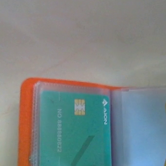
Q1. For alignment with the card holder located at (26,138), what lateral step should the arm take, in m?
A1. Left: 0.031m

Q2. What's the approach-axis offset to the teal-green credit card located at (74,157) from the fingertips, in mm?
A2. 24mm

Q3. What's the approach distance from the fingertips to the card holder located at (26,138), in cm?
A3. 2.4cm

